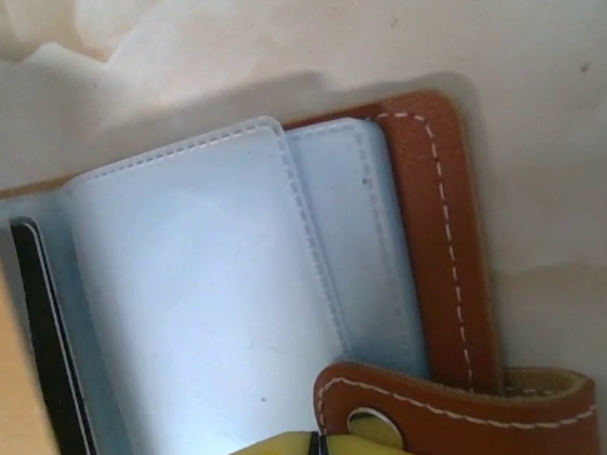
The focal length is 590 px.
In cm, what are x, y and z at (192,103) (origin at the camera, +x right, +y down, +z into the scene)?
(-1.9, -2.2, 10.3)

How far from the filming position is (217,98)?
100 millimetres

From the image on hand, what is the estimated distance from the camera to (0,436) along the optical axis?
97 mm

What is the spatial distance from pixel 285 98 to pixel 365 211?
24mm

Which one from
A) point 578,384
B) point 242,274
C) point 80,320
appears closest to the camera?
point 578,384

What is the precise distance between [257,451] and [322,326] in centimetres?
2.0

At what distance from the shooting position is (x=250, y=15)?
9.4 cm

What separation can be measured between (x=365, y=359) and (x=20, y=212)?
0.071 m

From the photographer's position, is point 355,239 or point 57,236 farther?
point 57,236

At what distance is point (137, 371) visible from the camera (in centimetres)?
11.2

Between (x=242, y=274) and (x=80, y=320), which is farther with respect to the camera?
(x=80, y=320)

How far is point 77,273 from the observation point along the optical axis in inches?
4.52

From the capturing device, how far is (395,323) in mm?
83

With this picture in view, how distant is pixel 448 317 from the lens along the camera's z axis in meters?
0.081

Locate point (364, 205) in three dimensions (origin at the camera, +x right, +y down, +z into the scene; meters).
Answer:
(0.009, -0.003, 0.082)

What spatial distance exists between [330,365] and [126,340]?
4.5 centimetres

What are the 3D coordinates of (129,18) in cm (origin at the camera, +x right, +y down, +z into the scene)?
(-3.1, -3.8, 10.7)

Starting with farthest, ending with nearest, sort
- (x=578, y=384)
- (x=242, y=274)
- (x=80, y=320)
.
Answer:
(x=80, y=320) > (x=242, y=274) > (x=578, y=384)

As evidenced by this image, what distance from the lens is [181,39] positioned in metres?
0.102

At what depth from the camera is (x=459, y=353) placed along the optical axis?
0.265 ft

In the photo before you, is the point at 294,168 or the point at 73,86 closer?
the point at 294,168

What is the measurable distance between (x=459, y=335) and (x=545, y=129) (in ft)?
0.098

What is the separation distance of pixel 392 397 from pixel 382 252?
0.020m
